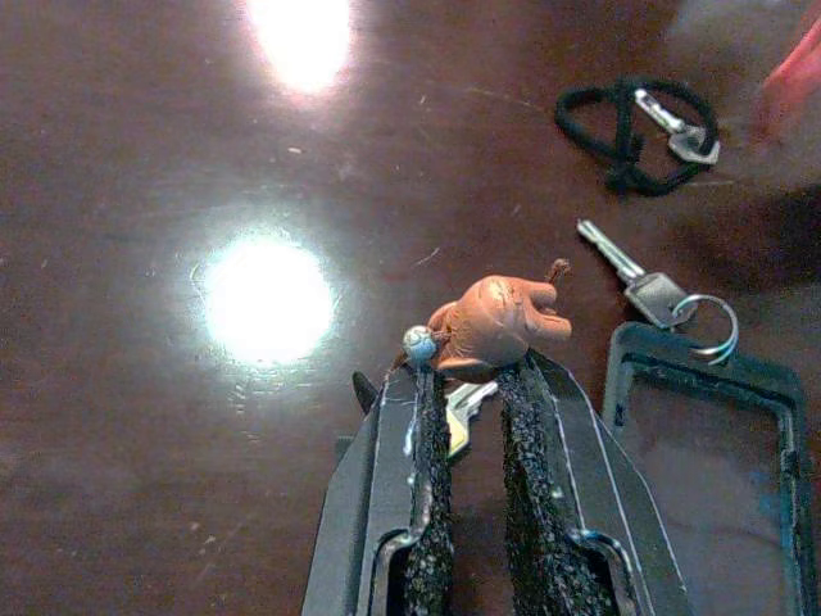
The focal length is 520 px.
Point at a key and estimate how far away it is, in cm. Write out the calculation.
Pixel: (654, 294)
Edge pixels: (577, 229), (684, 321)
Span in pixels = √((684 - 577)² + (321 - 229)²) = 141 px
True span ≈ 4.6 cm
Distance from the camera = focal length · true span / span in pixels = 520 · 4.6 / 141 = 17.0 cm
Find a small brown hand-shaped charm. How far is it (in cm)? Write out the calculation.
Pixel: (503, 315)
Edge pixels: (434, 357), (556, 291)
Span in pixels = √((556 - 434)² + (357 - 291)²) = 139 px
True span ≈ 2.5 cm
Distance from the camera = focal length · true span / span in pixels = 520 · 2.5 / 139 = 9.4 cm
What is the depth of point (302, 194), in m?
0.178
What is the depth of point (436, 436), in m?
0.081
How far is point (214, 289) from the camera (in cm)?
15.9
